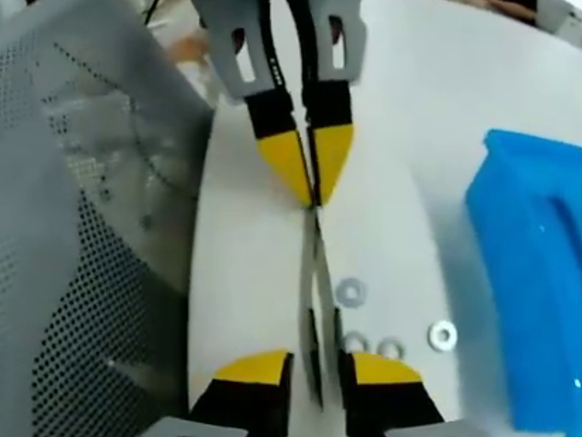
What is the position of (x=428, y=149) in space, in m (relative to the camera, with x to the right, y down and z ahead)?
(0.103, -0.052, 0.203)

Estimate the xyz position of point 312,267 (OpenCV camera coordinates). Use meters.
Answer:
(0.011, 0.026, 0.154)

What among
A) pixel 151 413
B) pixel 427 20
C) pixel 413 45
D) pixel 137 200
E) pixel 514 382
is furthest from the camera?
pixel 427 20

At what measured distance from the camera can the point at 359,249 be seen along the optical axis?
0.159 m

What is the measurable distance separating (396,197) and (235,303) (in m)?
0.114

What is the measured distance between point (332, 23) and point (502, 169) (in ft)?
0.375

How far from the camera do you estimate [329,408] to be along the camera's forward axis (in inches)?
4.53

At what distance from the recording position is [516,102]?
0.251m

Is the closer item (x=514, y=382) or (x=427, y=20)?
(x=514, y=382)

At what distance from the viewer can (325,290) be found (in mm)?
147

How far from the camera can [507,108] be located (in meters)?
0.242

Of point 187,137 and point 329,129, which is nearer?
point 329,129

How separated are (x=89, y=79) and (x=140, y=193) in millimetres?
79

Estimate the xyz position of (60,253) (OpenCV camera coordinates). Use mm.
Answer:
(-118, 19, 119)

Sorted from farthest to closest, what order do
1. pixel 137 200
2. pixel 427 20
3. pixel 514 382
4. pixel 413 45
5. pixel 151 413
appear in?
pixel 427 20 > pixel 413 45 > pixel 137 200 > pixel 151 413 > pixel 514 382

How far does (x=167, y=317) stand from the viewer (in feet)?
0.541

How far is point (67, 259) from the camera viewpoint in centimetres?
12.1

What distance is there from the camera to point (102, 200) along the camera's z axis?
5.77 inches

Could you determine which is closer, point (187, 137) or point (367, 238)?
point (367, 238)

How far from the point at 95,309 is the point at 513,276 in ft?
0.704

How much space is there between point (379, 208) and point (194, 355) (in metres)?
0.132

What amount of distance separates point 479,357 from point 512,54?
1.614ft

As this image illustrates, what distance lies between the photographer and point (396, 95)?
0.796ft
